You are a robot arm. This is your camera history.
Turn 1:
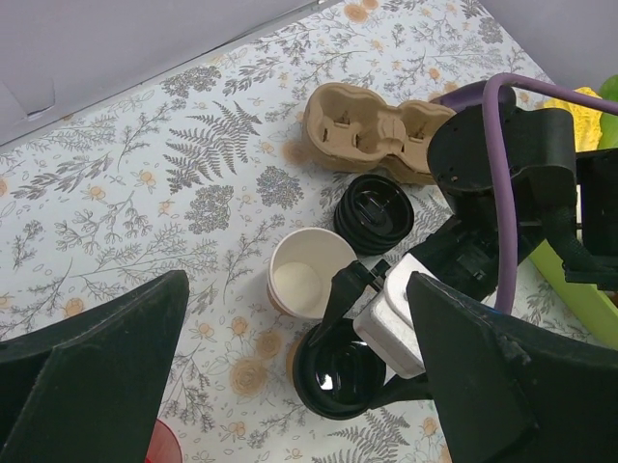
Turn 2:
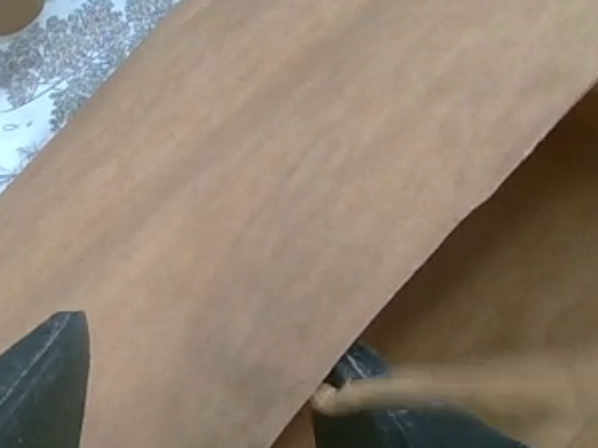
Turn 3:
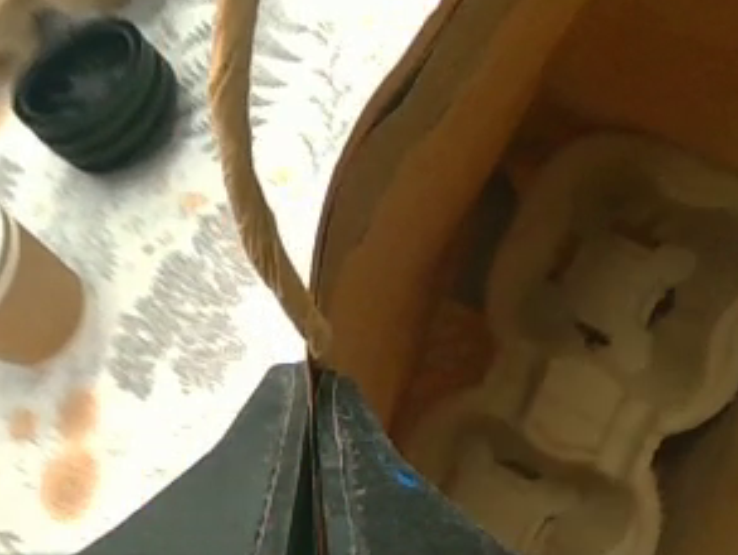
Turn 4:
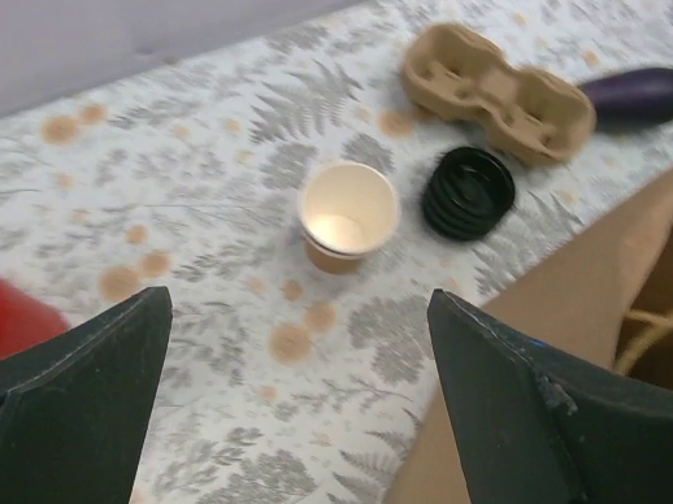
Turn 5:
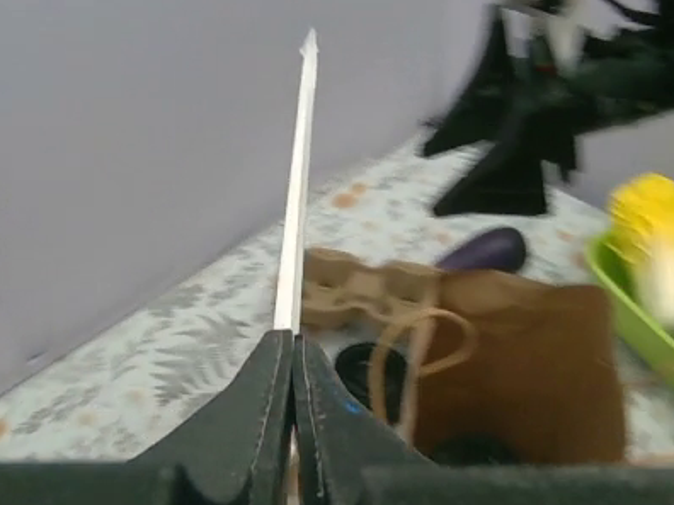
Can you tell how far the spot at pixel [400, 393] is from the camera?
712 mm
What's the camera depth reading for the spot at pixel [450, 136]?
497 mm
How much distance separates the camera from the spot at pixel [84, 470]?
33 mm
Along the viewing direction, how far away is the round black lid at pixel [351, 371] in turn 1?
337 mm
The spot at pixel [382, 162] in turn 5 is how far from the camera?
1101 mm
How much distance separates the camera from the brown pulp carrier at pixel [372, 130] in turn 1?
476 mm
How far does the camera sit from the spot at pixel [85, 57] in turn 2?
470 mm
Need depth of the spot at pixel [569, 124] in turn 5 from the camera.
403 mm
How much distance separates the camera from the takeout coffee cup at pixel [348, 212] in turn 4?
496 mm
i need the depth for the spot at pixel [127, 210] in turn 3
610 mm
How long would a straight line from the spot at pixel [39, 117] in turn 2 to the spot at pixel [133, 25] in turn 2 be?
85 mm
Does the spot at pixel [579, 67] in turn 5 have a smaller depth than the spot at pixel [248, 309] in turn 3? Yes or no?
Yes
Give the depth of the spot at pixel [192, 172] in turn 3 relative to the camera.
602 mm
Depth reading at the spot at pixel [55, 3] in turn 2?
474 mm
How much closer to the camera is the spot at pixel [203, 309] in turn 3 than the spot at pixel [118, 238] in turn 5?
253 mm
